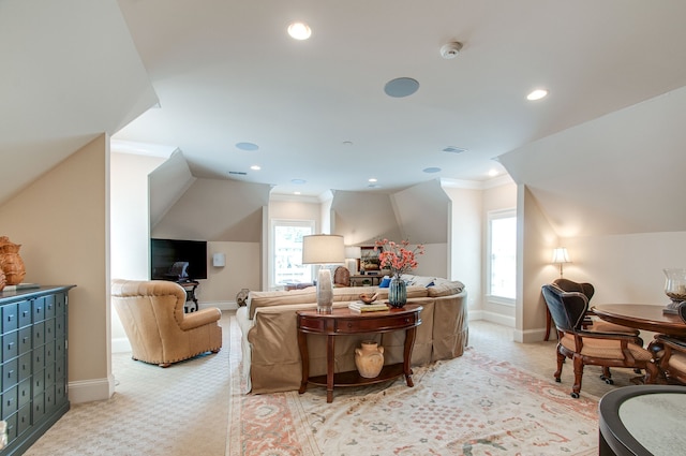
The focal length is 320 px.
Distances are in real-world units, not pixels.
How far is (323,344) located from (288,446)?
1.05m

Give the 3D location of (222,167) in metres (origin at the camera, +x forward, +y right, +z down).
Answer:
(5.31, -1.97, -0.98)

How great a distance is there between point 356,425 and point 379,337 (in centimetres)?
105

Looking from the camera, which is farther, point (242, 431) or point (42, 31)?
point (242, 431)

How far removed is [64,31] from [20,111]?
1.99ft

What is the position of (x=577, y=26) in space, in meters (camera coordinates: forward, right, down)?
(1.88, 1.35, -1.16)

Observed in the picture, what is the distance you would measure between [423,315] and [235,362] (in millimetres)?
2261

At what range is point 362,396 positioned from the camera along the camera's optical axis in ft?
9.50

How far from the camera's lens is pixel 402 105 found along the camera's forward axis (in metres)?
3.00

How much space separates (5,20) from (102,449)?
2.47 meters

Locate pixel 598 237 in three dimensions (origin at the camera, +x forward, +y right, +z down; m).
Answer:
(4.49, 3.53, 0.13)

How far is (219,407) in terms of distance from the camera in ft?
8.90

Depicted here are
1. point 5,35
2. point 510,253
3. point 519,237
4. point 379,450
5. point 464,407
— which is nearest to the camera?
point 5,35

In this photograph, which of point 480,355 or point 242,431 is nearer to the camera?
point 242,431

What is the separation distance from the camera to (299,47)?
2127mm

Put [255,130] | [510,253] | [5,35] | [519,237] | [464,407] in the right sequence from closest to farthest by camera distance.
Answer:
[5,35]
[464,407]
[255,130]
[519,237]
[510,253]

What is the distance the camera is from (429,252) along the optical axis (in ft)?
23.1

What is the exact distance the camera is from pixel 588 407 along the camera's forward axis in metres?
2.71

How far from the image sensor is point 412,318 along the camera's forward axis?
307 centimetres

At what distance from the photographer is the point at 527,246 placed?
4715 millimetres

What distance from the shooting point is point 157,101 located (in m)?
2.85

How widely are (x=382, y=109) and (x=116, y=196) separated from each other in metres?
3.47

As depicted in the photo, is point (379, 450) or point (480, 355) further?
point (480, 355)
